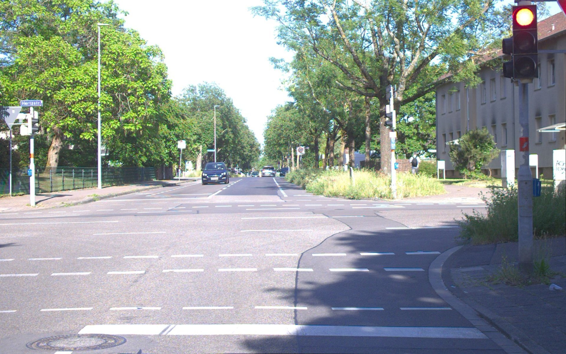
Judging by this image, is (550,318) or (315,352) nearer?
(315,352)

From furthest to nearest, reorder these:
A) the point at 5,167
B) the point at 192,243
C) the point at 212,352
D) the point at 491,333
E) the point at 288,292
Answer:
the point at 5,167, the point at 192,243, the point at 288,292, the point at 491,333, the point at 212,352

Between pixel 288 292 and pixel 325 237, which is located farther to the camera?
pixel 325 237

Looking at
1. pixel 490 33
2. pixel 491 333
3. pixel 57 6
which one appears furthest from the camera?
pixel 57 6

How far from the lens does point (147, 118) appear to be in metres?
55.7

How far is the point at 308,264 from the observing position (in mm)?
13866

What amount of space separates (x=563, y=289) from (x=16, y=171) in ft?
118

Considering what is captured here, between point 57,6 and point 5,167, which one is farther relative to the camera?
point 57,6

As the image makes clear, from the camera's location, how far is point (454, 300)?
10.8m

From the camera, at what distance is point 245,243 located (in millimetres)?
17274

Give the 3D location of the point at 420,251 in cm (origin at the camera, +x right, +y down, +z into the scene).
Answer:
(213, 119, 1549)

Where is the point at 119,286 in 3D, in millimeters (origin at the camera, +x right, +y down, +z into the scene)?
(-1903, 1320, 11902)

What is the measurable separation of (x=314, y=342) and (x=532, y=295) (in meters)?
3.31

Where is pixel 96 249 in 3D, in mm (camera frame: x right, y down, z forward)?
(-3059, 1252, 16771)

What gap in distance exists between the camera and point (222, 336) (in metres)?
8.47

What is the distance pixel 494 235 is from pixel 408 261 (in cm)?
217

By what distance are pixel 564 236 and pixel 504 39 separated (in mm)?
24831

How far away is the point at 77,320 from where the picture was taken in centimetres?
942

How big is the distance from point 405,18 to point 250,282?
26.2 m

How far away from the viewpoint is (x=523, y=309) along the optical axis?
9801 mm

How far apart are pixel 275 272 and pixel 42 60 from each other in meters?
41.7

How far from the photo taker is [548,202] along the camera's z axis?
1624cm

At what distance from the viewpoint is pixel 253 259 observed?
48.2ft
